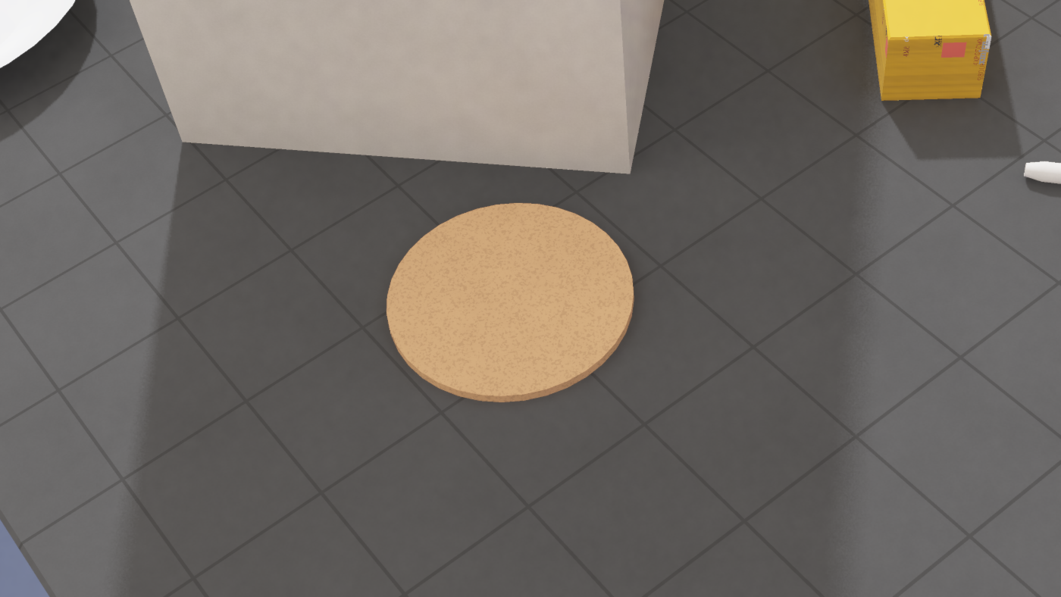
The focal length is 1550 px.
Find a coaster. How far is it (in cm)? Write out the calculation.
Pixel: (510, 302)
Edges: (386, 313), (632, 291)
Apparent span = √((632 - 386)² + (313 - 291)²) = 247 px
Actual span ≈ 9.7 cm
Distance from the camera = focal length × actual span / apparent span = 1550 × 9.7 / 247 = 60.9 cm
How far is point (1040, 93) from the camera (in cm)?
65.7
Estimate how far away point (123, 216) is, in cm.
66.0
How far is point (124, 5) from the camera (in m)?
0.750
